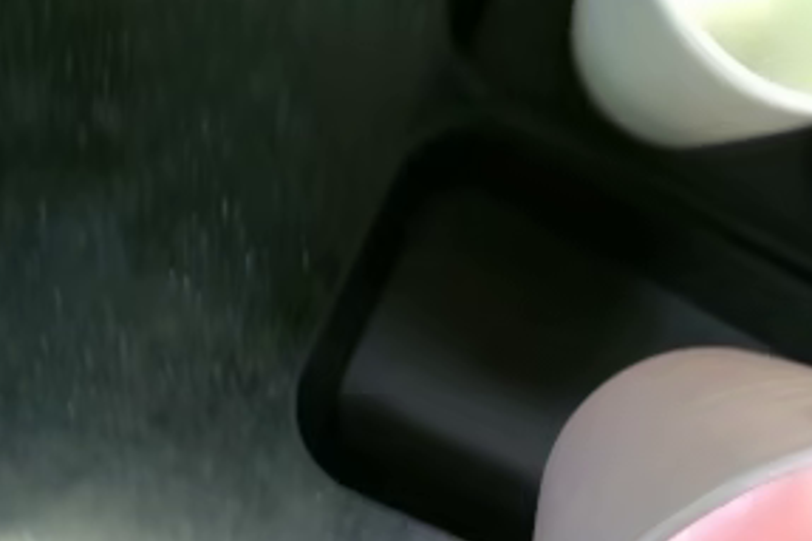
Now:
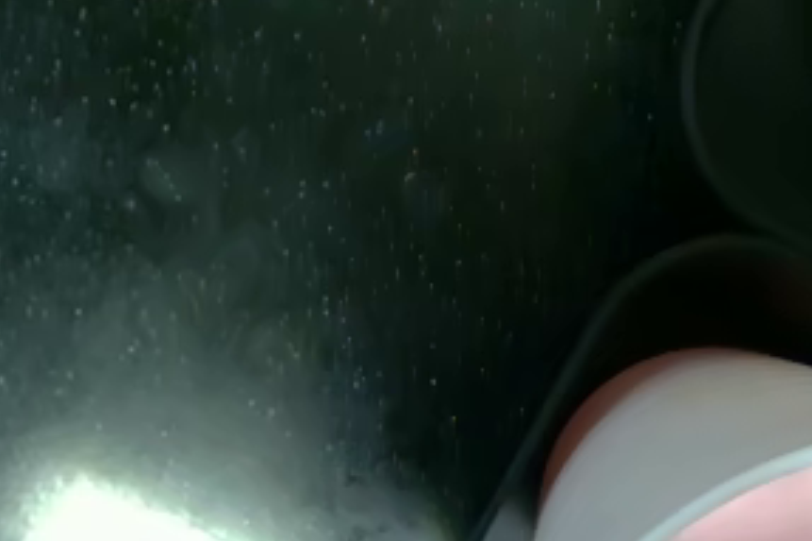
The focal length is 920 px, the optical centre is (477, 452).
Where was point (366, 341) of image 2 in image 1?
[252, 235]
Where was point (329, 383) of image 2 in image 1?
[226, 266]
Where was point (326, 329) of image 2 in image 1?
[223, 227]
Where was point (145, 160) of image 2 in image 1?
[90, 107]
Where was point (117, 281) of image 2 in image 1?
[70, 193]
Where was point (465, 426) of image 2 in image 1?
[327, 297]
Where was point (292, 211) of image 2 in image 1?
[196, 142]
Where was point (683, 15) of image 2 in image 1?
[465, 8]
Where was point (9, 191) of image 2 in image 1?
out of view
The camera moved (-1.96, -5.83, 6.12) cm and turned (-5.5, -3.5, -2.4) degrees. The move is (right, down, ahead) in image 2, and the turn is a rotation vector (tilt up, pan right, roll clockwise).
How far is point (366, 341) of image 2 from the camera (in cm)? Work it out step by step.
In image 1: (252, 235)
Lens distortion: small
Corrected for the turn = (252, 235) rotated by (5.5, 3.5, 2.4) degrees = (317, 134)
Shift in y = 134 - 341 = -207 px
Pixels from centre = 134 - 452 = -318 px
Depth = (focal length × move down - pixels from centre × move ahead) / shift = (920 × (-5.83) - (-318) × 6.12) / (-207) = (-5363.6 - (-1946.16)) / (-207) = -3417.44 / (-207) = 16.5 cm
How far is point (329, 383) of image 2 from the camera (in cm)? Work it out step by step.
In image 1: (226, 266)
Lens distortion: small
Corrected for the turn = (226, 266) rotated by (5.5, 3.5, 2.4) degrees = (290, 166)
Shift in y = 166 - 383 = -217 px
Pixels from centre = 166 - 452 = -286 px
Depth = (focal length × move down - pixels from centre × move ahead) / shift = (920 × (-5.83) - (-286) × 6.12) / (-217) = (-5363.6 - (-1750.32)) / (-217) = -3613.28 / (-217) = 16.7 cm
